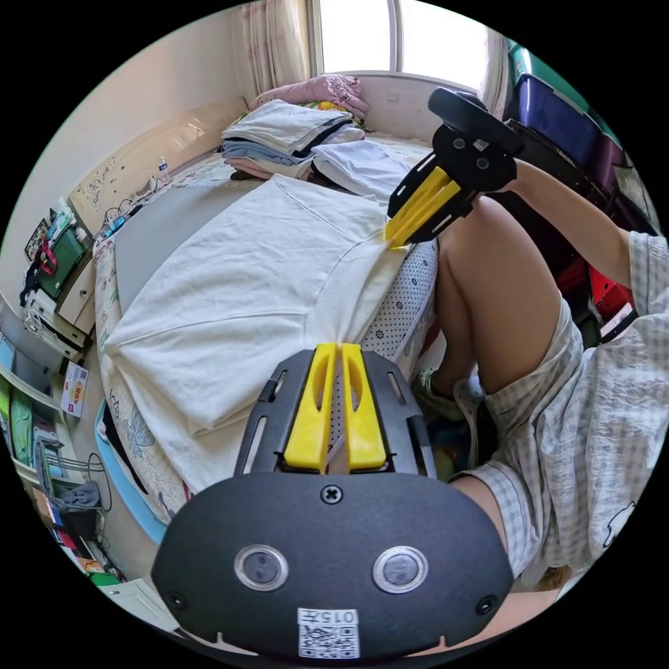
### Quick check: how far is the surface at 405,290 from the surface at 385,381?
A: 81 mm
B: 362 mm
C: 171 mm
C

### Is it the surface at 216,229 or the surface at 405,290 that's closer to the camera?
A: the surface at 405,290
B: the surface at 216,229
A

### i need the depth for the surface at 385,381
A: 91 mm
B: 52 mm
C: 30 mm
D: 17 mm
A

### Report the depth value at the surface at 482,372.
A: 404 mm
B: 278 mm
B

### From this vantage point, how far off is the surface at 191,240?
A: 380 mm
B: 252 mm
B

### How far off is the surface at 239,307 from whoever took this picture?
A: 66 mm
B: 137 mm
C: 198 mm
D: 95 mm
C

